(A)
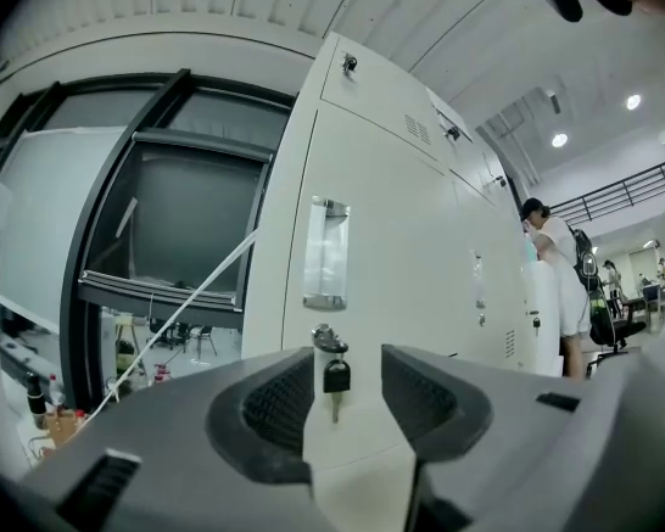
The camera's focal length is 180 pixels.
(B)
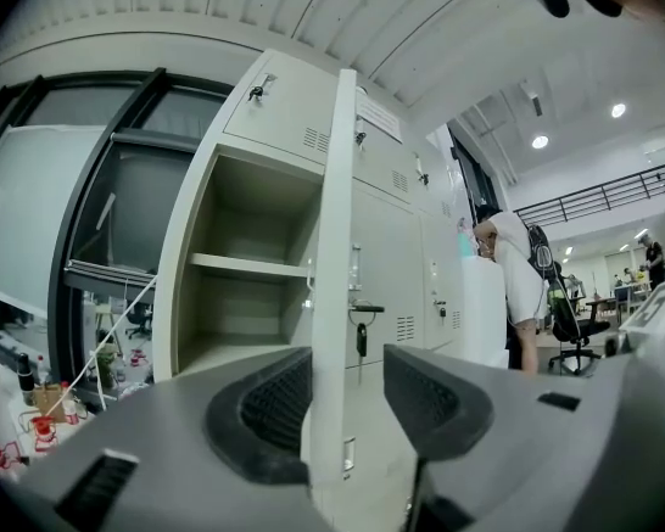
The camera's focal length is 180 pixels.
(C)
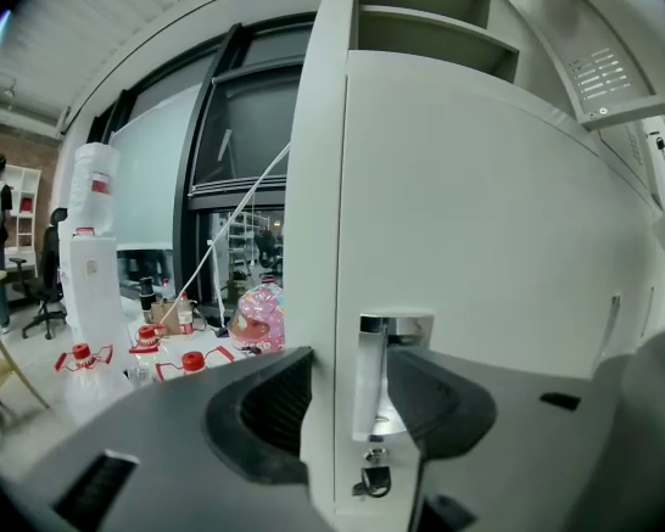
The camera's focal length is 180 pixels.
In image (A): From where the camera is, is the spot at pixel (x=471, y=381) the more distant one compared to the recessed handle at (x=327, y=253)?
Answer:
no
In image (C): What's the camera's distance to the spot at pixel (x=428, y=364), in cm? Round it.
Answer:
6 cm
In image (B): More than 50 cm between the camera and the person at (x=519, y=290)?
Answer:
yes
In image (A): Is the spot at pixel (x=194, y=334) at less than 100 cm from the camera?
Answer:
yes
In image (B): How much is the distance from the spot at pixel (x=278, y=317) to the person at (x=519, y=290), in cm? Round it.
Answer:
133 cm
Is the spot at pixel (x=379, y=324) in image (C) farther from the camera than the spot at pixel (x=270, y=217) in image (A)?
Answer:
no
